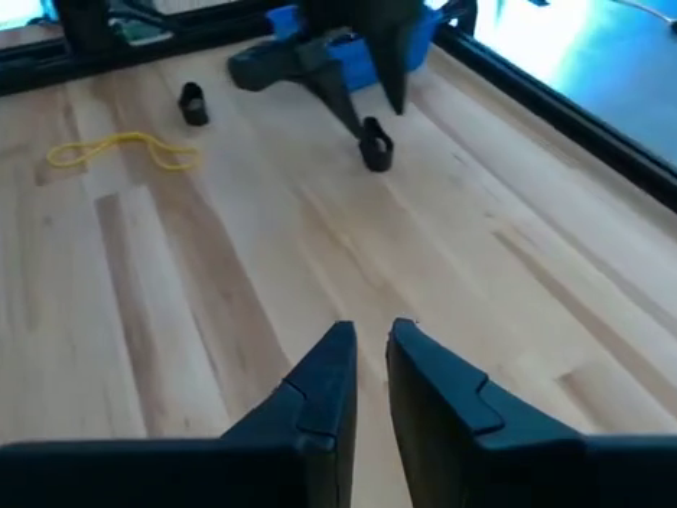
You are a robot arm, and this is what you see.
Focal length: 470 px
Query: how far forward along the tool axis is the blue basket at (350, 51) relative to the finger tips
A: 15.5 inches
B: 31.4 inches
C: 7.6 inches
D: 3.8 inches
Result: A
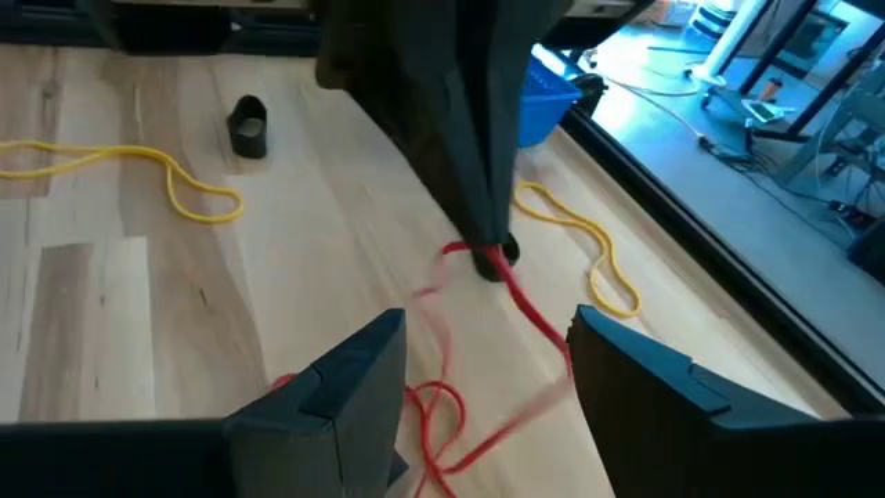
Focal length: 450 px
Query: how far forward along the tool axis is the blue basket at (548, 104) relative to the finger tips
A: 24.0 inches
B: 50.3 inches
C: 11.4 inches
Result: C
